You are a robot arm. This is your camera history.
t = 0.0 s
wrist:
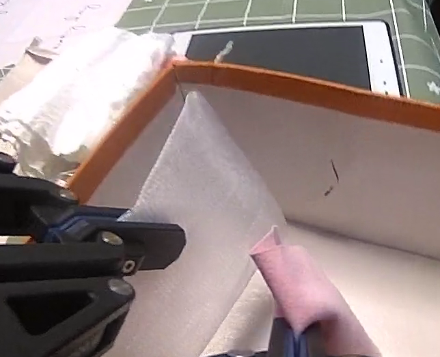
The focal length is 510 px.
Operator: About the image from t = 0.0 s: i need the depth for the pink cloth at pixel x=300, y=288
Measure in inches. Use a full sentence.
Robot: Measured from the camera, the pink cloth at pixel x=300, y=288 is 5.4 inches away.
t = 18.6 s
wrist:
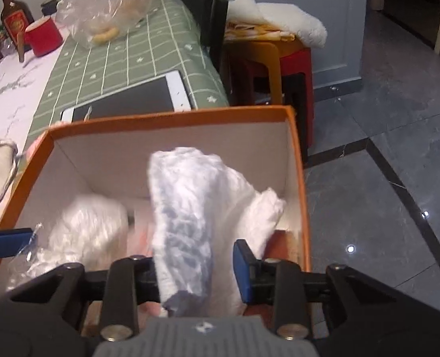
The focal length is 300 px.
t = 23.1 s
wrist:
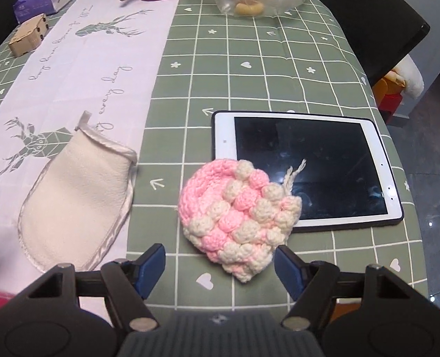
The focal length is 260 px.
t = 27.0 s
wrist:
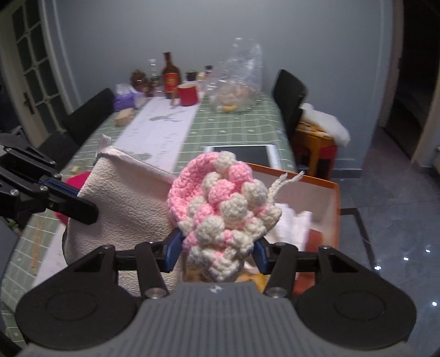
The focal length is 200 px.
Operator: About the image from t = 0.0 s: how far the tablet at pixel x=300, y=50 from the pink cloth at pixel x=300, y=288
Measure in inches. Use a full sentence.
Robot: The vector from the tablet at pixel x=300, y=50 to the pink cloth at pixel x=300, y=288 has a length of 13.2 inches.
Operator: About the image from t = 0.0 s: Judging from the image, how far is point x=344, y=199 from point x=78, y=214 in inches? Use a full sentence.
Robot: The 3D distance between point x=344, y=199 and point x=78, y=214 comes to 6.4 inches.
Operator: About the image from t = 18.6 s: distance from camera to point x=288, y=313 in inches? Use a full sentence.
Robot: Point x=288, y=313 is at a depth of 2.5 inches.
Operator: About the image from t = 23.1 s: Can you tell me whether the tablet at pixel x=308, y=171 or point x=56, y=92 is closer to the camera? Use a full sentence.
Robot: Weighing the tablet at pixel x=308, y=171 against point x=56, y=92 for camera distance, the nearer is the tablet at pixel x=308, y=171.
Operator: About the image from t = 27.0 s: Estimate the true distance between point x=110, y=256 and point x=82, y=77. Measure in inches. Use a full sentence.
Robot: Measured in 3D, the distance from point x=110, y=256 to point x=82, y=77 is 59.1 inches.
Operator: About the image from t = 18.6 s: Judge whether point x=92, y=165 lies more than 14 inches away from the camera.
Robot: No
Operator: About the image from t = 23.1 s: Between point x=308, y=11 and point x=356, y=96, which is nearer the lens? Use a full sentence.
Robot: For point x=356, y=96 versus point x=308, y=11, closer to the camera is point x=356, y=96.
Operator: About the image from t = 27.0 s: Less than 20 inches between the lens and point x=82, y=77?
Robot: No
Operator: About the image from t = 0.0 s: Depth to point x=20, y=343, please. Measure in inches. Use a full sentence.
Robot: Looking through the camera, point x=20, y=343 is about 3.7 inches away.
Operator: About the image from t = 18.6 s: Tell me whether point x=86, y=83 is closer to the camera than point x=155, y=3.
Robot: Yes
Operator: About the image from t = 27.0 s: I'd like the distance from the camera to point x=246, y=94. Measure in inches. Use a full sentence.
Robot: Point x=246, y=94 is at a depth of 28.4 inches.
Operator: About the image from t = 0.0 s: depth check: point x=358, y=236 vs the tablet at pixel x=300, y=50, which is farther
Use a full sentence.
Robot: Between point x=358, y=236 and the tablet at pixel x=300, y=50, the object deeper in the scene is the tablet at pixel x=300, y=50.
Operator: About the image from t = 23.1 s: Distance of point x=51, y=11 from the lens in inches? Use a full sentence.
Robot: The z-distance from the camera to point x=51, y=11 is 17.8 inches.
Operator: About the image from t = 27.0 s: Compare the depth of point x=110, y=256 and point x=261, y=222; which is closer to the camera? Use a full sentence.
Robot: Point x=110, y=256 and point x=261, y=222 differ in depth, and the closer of them is point x=110, y=256.
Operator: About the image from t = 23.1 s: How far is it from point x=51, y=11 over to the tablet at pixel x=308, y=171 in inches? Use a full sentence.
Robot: The 3D distance between point x=51, y=11 and the tablet at pixel x=308, y=171 comes to 27.2 inches.
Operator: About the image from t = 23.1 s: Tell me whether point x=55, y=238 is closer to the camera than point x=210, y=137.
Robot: Yes
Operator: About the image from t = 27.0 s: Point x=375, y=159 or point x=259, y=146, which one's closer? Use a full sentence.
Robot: Of point x=259, y=146 and point x=375, y=159, the lower depth value goes to point x=259, y=146.
